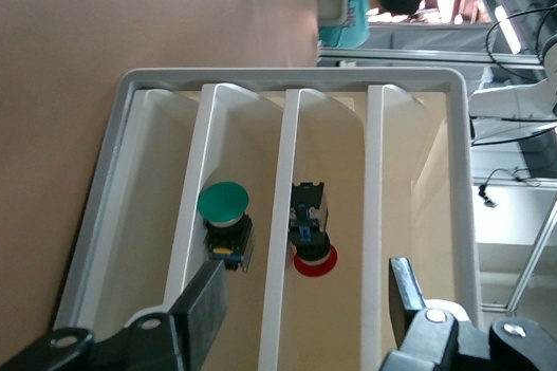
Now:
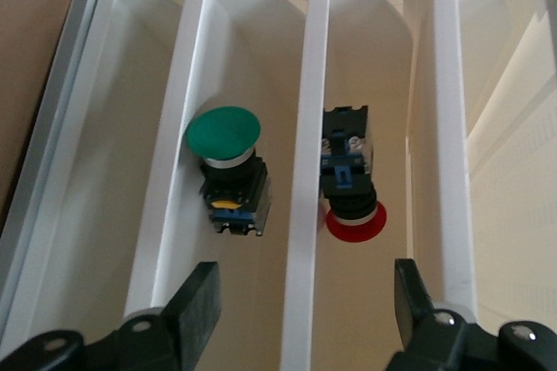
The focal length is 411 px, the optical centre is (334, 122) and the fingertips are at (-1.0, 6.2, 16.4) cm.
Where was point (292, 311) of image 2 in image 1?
[267, 326]
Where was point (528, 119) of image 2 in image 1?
[439, 192]
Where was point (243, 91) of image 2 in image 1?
[236, 160]
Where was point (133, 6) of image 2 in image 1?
[159, 103]
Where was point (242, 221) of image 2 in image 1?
[233, 261]
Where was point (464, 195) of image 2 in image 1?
[377, 252]
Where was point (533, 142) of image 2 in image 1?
[440, 208]
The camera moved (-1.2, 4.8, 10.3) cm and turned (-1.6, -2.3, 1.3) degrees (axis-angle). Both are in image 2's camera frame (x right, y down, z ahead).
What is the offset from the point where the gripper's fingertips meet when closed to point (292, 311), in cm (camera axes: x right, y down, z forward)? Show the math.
Match in image 1: (267, 326)
Lens distortion: small
Without the rotation = (267, 326) rotated by (1.6, 2.3, -1.3) degrees = (289, 312)
Shift in x = 289 - 292 = -3 px, too small to triangulate
Depth: about 17.1 cm
Right of the camera = (x - centre x) * depth / focal length = (292 - 334) * 17.1 / 411 = -1.7 cm
Down from the camera = (y - centre y) * depth / focal length = (311 - 122) * 17.1 / 411 = 7.9 cm
Offset = (right, down, depth) - fingertips = (-1.7, 7.9, 17.1) - (-1.0, 6.2, 16.4) = (-0.7, 1.7, 0.7) cm
Would the fingertips close on that exact spot? maybe
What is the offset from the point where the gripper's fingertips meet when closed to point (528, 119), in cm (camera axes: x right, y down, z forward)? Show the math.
Match in image 1: (439, 192)
Lens distortion: small
Without the rotation = (439, 192) rotated by (1.6, 2.3, -1.3) degrees = (458, 178)
Shift in x = 458 - 528 = -70 px
Pixels from centre = 458 - 334 = 124 px
Depth = (focal length * move right - pixels from centre * move ahead) / shift = (411 * (-1.2) - 124 * 10.3) / (-70) = (-493.2 - 1277.2) / (-70) = -1770.4 / (-70) = 25.3 cm
Right of the camera: about 12.1 cm
Down from the camera: about -0.2 cm
Offset = (right, down, depth) - fingertips = (12.1, -0.2, 25.3) - (-1.0, 6.2, 16.4) = (13.1, -6.4, 8.9) cm
Would the fingertips close on that exact spot? no
